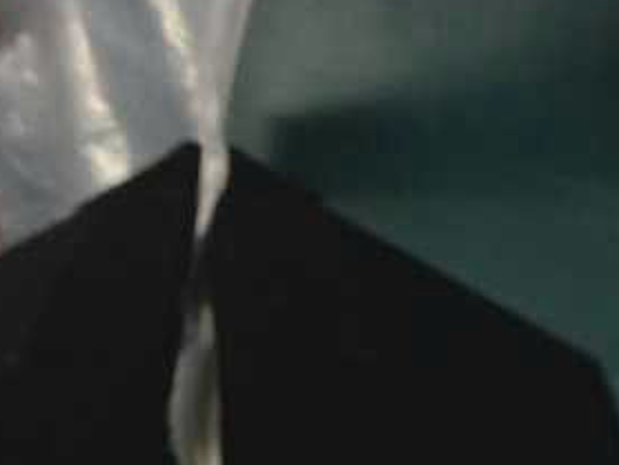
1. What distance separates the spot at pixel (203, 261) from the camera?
About 136 millimeters.
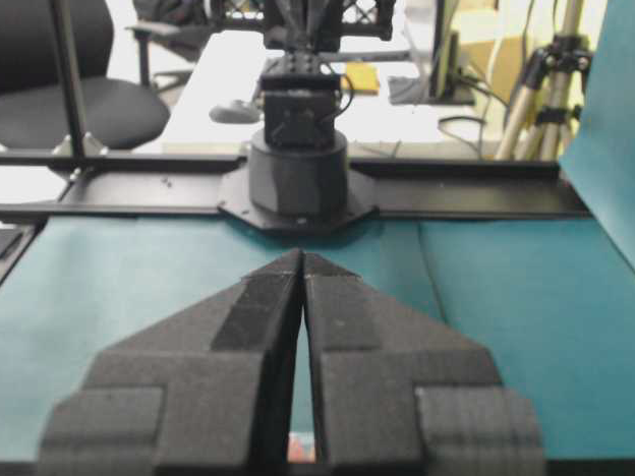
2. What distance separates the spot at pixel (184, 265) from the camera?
About 692 millimeters.
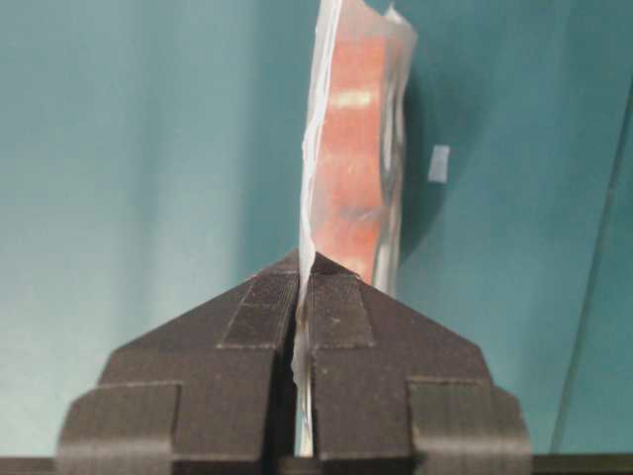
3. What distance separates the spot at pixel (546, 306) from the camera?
About 345 millimeters.
